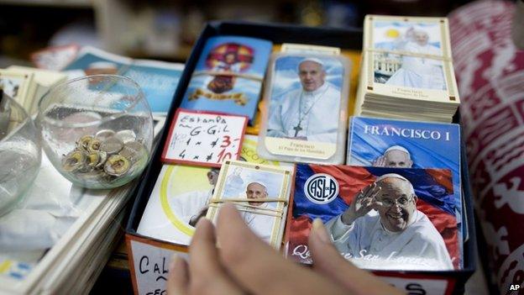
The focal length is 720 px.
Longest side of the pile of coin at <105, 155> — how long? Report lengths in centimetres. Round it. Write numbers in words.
seven centimetres
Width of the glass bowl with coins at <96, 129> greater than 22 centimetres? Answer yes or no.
no
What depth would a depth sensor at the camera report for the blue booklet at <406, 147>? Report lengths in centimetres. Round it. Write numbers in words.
sixty-five centimetres
